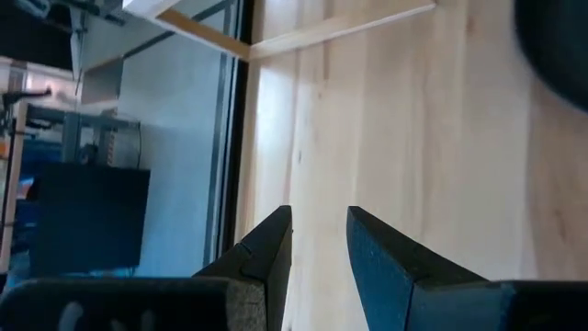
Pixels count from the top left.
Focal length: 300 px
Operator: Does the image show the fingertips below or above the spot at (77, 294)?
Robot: above
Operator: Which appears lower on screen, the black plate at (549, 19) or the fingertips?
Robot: the fingertips
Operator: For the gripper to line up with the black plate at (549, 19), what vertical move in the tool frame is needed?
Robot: up by 8.1 centimeters
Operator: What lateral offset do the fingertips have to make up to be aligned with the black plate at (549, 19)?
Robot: right by 15.9 centimeters
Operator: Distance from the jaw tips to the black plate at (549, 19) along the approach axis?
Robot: ~12.3 centimeters
